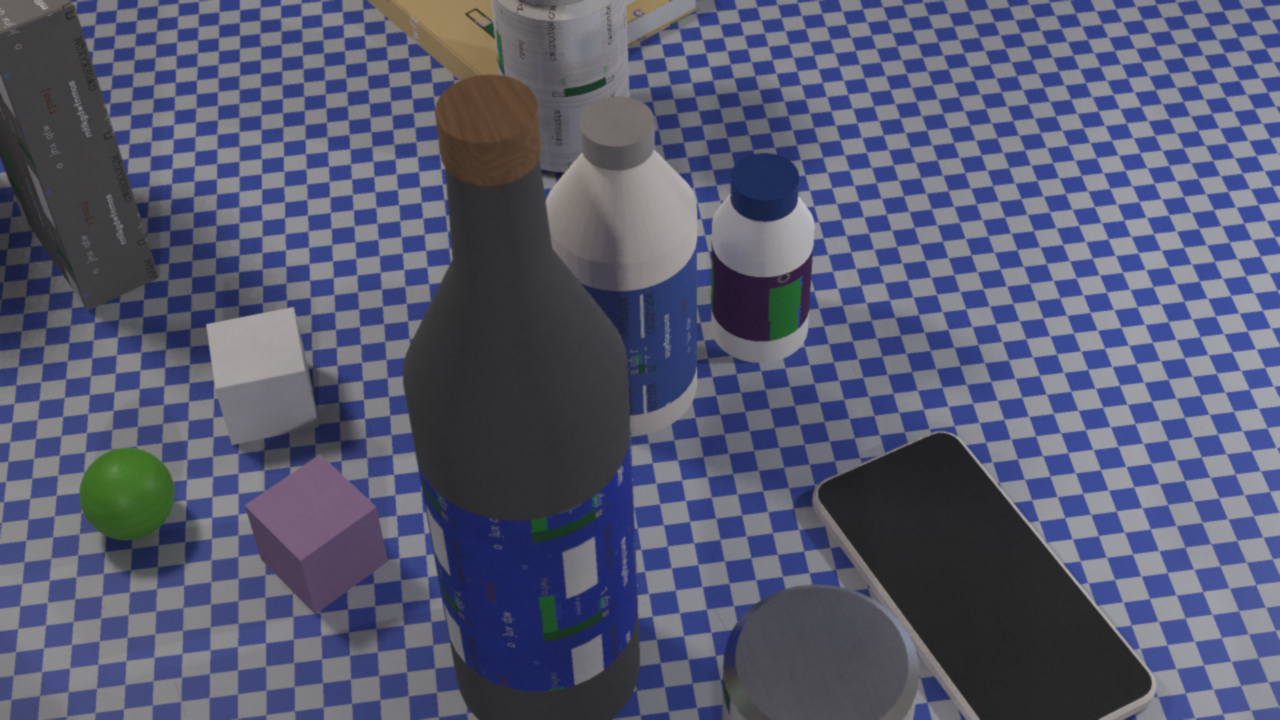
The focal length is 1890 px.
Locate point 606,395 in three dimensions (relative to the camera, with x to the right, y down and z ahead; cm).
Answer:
(-1.1, 1.2, 62.2)

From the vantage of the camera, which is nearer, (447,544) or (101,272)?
(447,544)

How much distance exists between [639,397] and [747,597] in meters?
0.103

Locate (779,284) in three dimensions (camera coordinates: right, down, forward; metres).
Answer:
(0.062, -0.034, 0.844)

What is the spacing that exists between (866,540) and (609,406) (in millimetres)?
219

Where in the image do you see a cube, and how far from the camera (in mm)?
[317,533], 775 mm

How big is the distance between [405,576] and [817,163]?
0.318 m

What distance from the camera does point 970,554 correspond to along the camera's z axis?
798mm

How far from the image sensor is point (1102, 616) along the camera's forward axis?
2.546ft

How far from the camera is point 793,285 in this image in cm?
84.9

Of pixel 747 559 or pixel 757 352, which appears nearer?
pixel 747 559

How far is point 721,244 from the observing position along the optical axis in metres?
0.838

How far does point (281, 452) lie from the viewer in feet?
2.801

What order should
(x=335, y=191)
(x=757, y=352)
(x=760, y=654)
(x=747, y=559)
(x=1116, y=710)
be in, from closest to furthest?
(x=760, y=654) → (x=1116, y=710) → (x=747, y=559) → (x=757, y=352) → (x=335, y=191)

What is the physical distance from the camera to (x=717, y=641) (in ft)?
2.566

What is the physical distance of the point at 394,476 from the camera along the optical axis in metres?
0.843

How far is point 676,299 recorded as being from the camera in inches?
31.51

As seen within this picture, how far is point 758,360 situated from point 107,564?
12.04 inches
